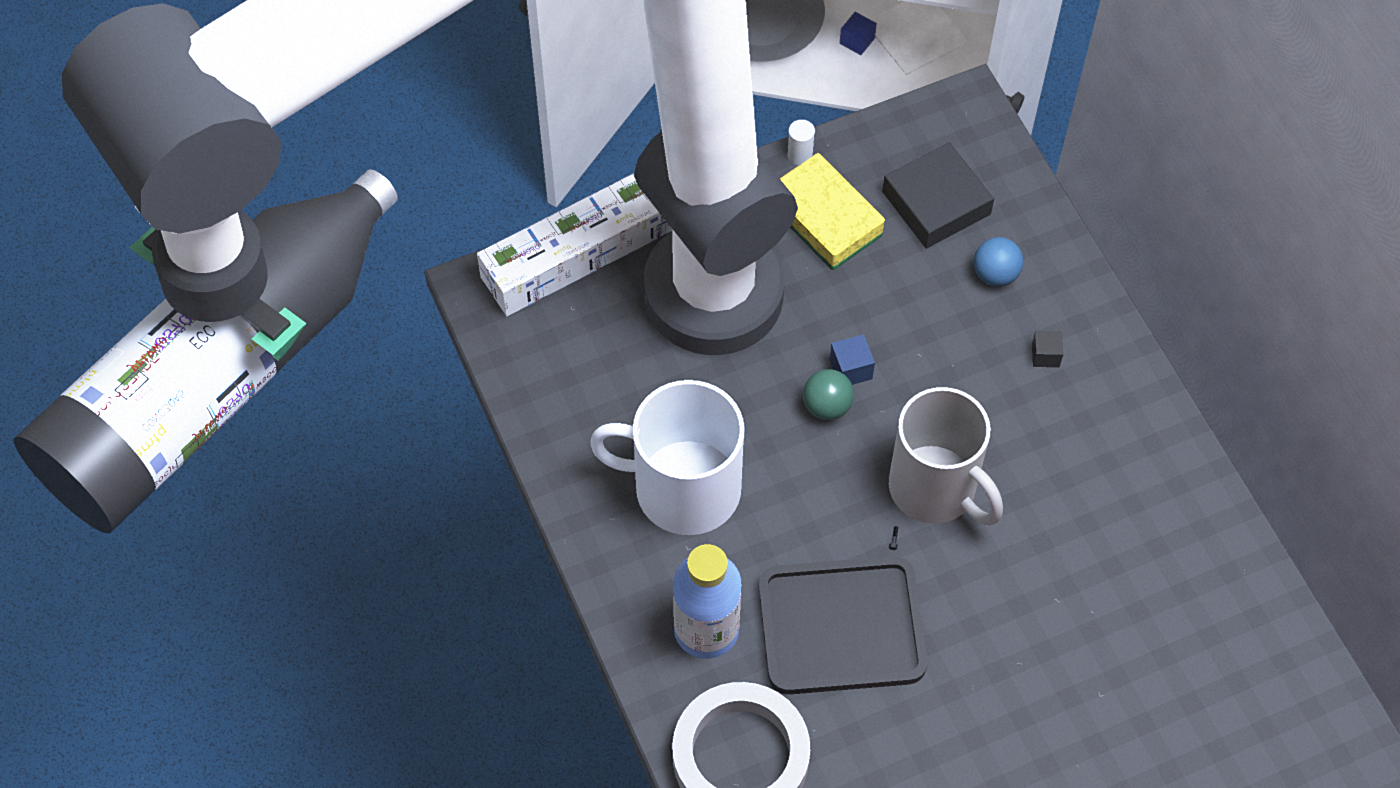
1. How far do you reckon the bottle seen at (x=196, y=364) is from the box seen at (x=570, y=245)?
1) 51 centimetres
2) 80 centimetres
1
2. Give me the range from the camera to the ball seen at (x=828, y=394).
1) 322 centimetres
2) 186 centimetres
2
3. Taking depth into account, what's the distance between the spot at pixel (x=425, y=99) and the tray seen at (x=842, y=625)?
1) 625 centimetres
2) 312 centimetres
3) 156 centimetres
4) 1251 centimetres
3
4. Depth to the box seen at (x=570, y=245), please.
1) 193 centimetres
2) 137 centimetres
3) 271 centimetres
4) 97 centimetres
1
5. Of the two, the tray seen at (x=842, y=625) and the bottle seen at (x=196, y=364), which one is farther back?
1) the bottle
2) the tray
2
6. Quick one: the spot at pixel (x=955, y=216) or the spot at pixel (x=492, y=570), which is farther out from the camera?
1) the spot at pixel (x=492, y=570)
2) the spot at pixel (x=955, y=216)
1
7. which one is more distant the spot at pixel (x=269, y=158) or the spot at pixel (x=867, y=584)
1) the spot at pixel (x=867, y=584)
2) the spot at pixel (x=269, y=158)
1
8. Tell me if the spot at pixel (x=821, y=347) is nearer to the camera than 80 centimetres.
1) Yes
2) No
2
